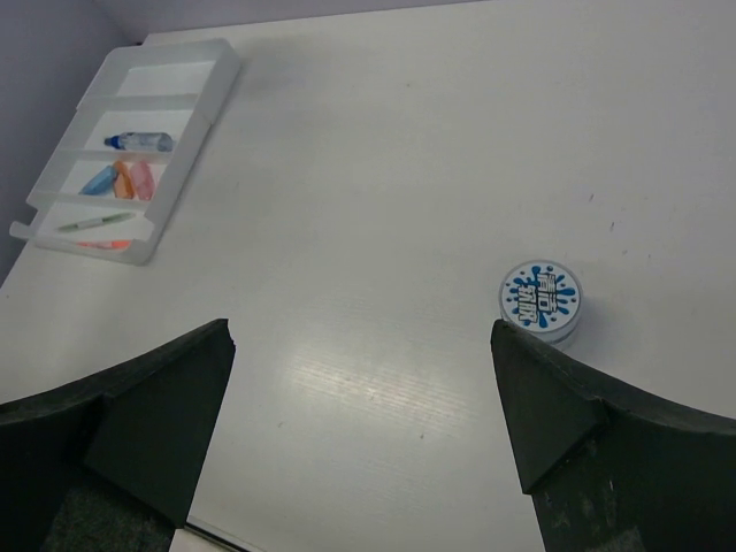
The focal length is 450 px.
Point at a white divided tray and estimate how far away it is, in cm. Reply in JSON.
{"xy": [146, 89], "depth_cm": 77.1}
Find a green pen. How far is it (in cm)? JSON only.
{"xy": [104, 221], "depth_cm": 66.3}
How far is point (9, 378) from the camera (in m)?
0.605
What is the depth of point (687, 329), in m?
0.372
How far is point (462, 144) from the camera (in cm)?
51.8
